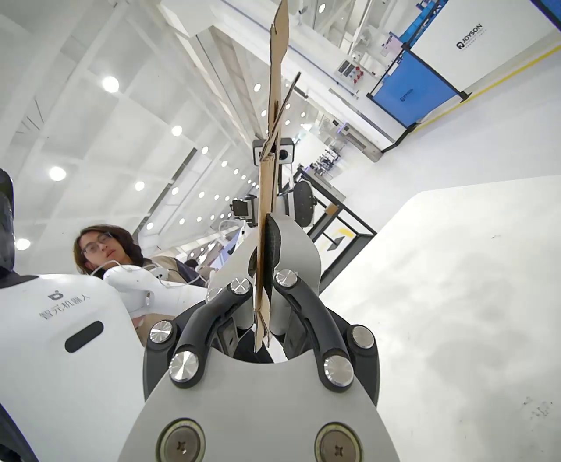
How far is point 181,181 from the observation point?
4731 millimetres

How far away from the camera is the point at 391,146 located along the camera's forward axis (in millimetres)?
3514

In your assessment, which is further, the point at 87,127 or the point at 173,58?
the point at 173,58

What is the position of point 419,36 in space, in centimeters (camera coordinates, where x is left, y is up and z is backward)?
(-167.4, 210.9, -216.9)

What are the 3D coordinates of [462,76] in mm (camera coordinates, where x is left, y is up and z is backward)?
(-2166, 1680, -2179)

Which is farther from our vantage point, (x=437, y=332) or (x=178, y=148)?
(x=178, y=148)

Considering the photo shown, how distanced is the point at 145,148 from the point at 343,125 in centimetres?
331.6

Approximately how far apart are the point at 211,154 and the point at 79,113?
108.09 inches

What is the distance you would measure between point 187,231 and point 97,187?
2594 mm

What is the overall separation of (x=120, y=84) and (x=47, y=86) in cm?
80.6

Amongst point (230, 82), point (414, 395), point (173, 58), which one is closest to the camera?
point (414, 395)

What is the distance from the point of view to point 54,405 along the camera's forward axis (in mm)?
252

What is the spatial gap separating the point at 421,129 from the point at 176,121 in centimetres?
402.7

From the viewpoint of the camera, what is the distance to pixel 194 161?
4676 millimetres

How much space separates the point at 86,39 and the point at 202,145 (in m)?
2.60

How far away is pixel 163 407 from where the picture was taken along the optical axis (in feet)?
0.17

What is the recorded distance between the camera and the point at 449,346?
0.28 metres

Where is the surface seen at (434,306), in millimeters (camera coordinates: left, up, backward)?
(-280, -136, -349)

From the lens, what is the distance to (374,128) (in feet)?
10.52

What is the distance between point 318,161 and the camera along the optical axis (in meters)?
5.01

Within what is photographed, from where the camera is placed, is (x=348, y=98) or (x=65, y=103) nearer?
(x=65, y=103)

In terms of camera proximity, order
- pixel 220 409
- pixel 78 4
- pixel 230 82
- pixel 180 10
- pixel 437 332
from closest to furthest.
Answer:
pixel 220 409
pixel 437 332
pixel 78 4
pixel 180 10
pixel 230 82

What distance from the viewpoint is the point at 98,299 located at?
377 millimetres
